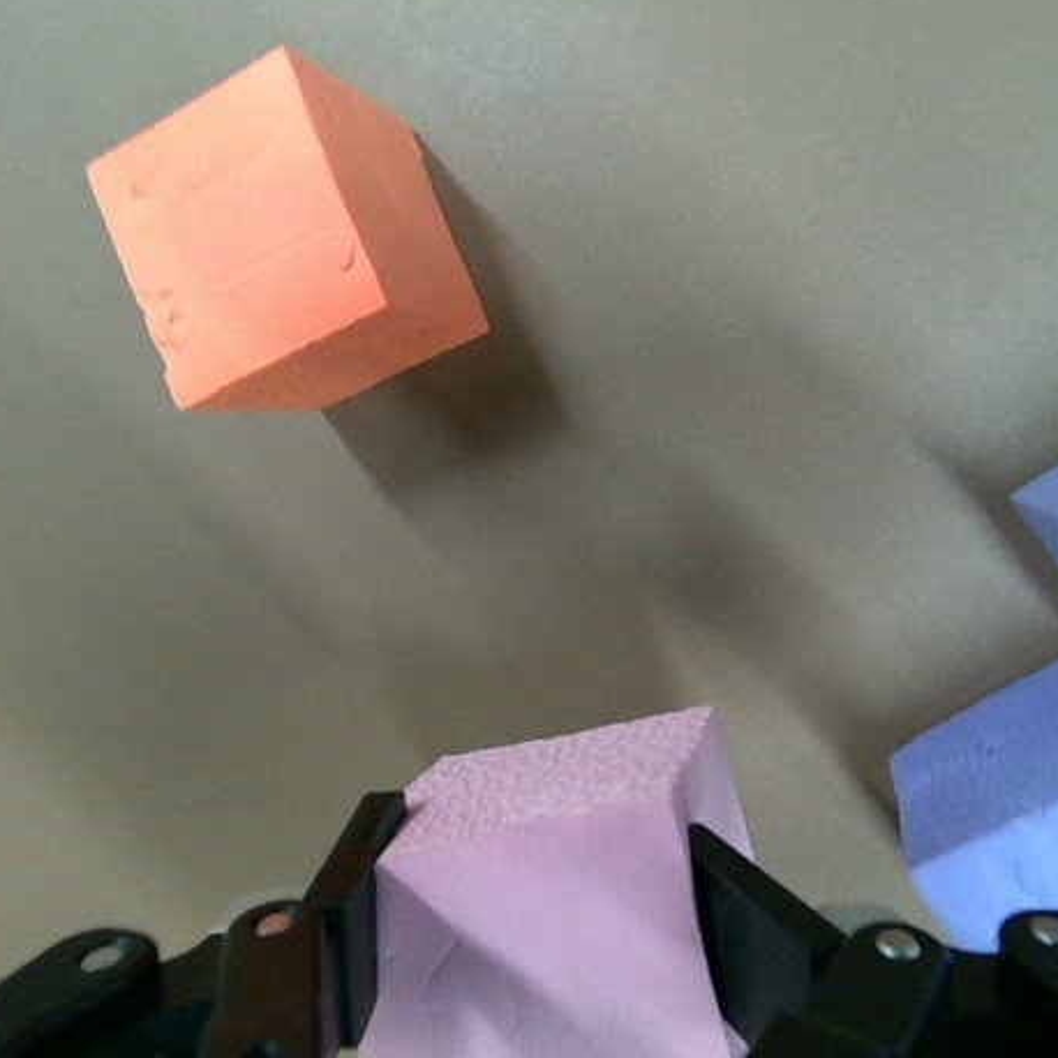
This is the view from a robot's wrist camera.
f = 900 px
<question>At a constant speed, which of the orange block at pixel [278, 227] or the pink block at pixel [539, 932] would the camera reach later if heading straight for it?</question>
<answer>The orange block.</answer>
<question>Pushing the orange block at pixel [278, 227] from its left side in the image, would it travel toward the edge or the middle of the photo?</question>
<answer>The middle.</answer>
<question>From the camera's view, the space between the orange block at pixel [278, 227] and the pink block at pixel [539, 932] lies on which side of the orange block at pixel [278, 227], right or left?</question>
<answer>Right.</answer>
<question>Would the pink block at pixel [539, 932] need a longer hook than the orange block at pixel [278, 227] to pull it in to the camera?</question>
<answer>No.</answer>
